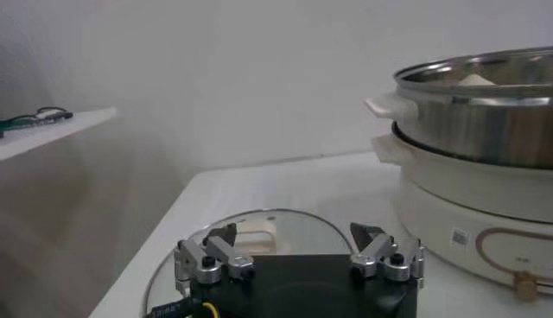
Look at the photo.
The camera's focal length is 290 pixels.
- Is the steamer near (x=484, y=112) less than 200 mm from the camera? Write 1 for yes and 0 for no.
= 0
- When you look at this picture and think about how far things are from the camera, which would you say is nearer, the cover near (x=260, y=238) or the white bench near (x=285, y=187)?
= cover
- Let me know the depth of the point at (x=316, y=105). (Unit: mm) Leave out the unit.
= 688
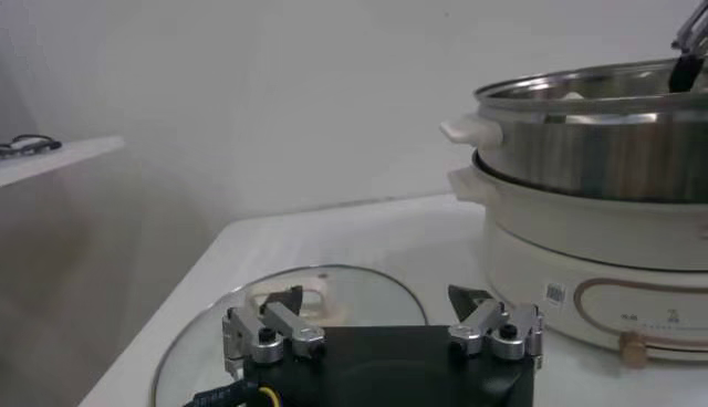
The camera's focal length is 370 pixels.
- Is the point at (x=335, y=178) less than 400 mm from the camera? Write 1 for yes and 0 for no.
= 0
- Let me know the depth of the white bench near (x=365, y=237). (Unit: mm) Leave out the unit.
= 605
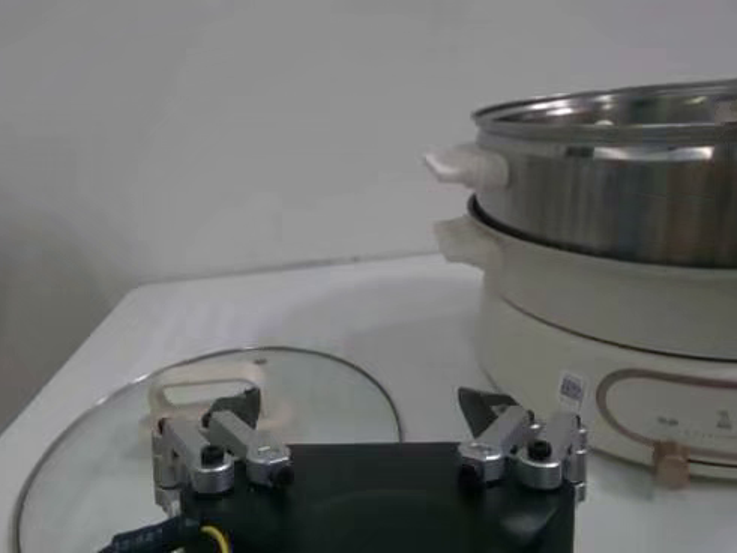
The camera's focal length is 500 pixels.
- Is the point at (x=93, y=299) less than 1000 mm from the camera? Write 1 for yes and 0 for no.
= 1
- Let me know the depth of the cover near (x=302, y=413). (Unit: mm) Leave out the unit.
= 409
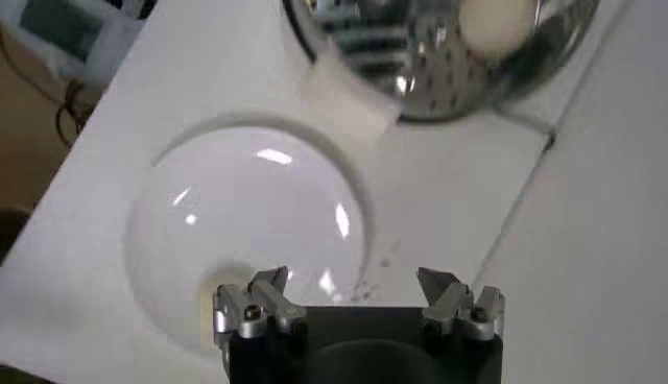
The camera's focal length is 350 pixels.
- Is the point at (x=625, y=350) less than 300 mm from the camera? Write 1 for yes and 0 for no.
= 0
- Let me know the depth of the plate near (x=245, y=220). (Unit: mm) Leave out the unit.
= 472
